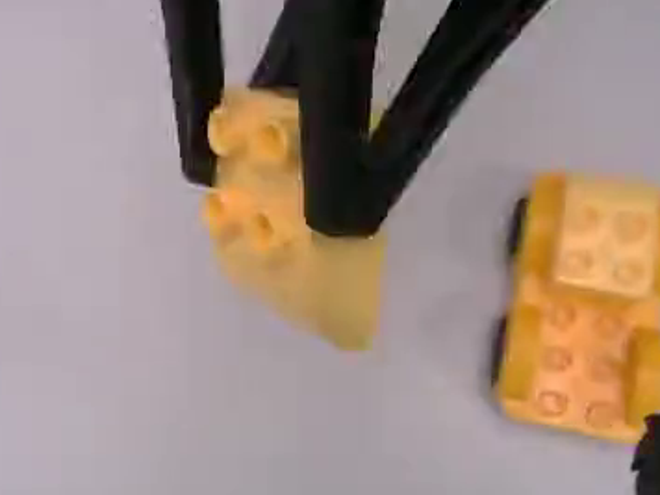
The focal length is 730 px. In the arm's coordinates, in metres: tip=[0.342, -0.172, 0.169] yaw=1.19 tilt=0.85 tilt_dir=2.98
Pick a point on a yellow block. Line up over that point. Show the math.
Yellow block: pixel (319, 279)
Going straight down, the gripper lands at: (415, 463)
Error right in the image: about 0.000 m
Error up in the image: about 0.030 m
Image right, in the arm's axes = (cos(yaw), sin(yaw)) = (cos(1.19), sin(1.19)) = (0.372, 0.928)
Image up, in the arm's axes = (-sin(yaw), cos(yaw)) = (-0.928, 0.372)
Move = error right * image right + error up * image up = 0.000 * (0.372, 0.928) + 0.030 * (-0.928, 0.372) = (-0.028, 0.011) m
New position = tip + move = (0.342, -0.172) + (-0.028, 0.011) = (0.314, -0.161) m
Length of the move = sqrt((-0.028)^2 + 0.011^2) = 0.030 m
Lined up before the move (within 0.02 m)? 0.030 >= 0.02, so no
